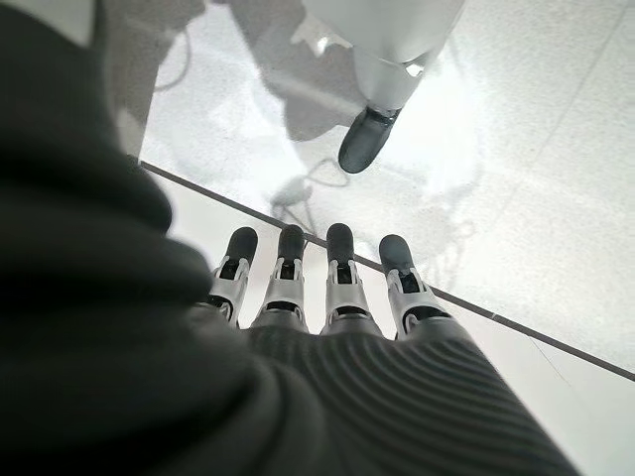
which of the pale floor located at (557,149) and the surface at (203,63) does the camera see from farther away The surface at (203,63)
depth of the surface at (395,141) 517 millimetres
How far into the scene is the surface at (373,158), counting from the camera? 519 millimetres
distance camera the surface at (295,175) 565 millimetres
I want to know how far the pale floor located at (557,149) is from the surface at (373,158). 286 millimetres
